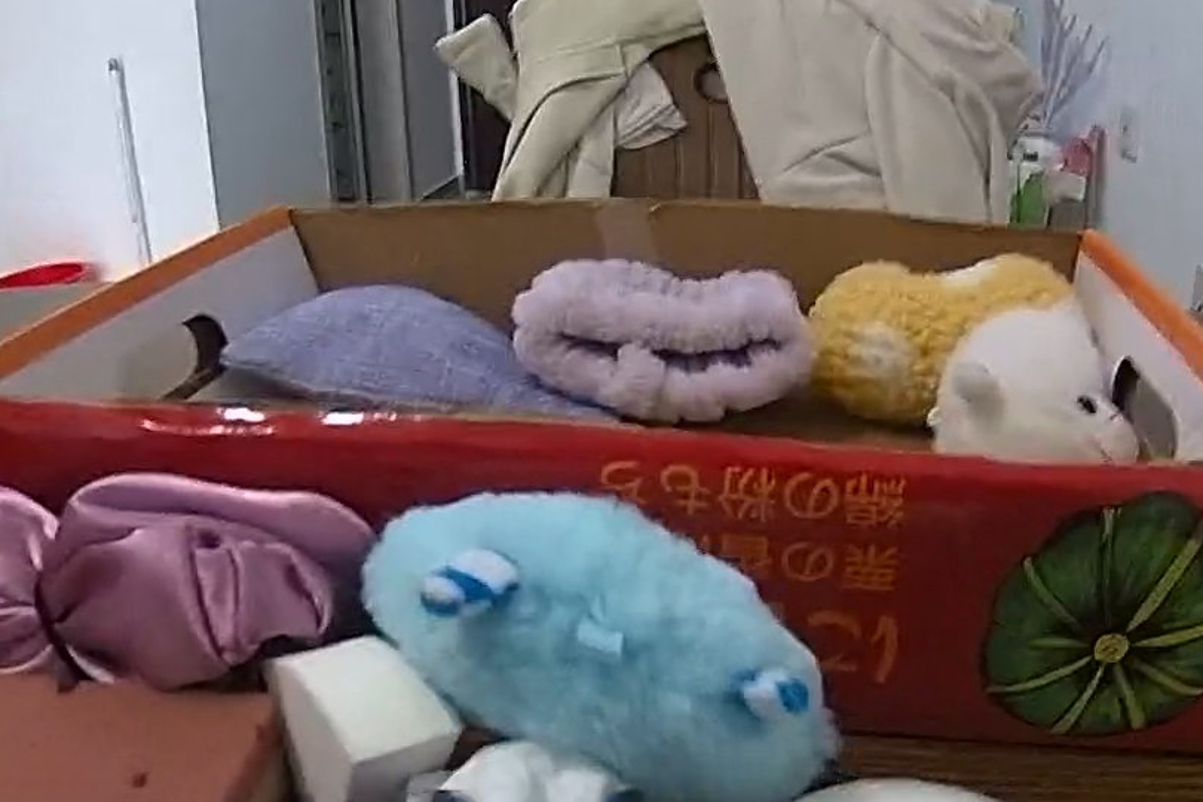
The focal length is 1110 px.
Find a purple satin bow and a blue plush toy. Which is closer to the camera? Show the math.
Purple satin bow: at (162, 582), depth ~ 20.2 cm
Blue plush toy: at (575, 628), depth ~ 15.5 cm
Comparison: 15.5 < 20.2
Closer: blue plush toy
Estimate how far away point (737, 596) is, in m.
0.16
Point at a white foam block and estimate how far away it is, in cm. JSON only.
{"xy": [361, 716], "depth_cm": 18.5}
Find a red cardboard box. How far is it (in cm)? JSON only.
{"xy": [963, 596], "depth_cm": 21.0}
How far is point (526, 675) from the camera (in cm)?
15.8
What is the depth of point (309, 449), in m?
0.23
